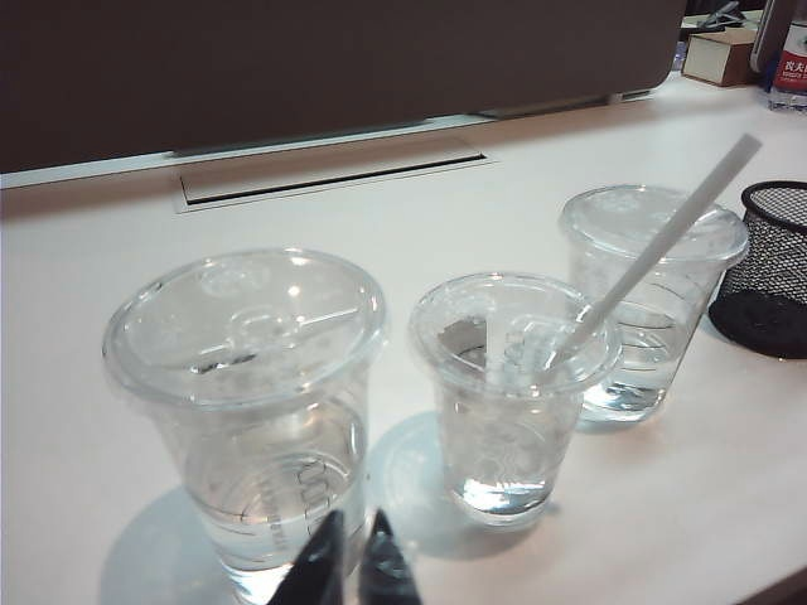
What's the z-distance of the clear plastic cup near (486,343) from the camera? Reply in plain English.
256 mm from the camera.

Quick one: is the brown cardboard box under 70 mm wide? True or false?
False

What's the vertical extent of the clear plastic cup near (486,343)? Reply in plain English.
Its top is 110 mm up.

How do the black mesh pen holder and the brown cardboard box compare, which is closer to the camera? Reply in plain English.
The black mesh pen holder is closer.

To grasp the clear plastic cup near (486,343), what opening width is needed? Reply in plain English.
80 mm

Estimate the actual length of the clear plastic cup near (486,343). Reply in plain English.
around 114 mm

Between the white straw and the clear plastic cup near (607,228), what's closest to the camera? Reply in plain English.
It looks like the white straw is nearer.

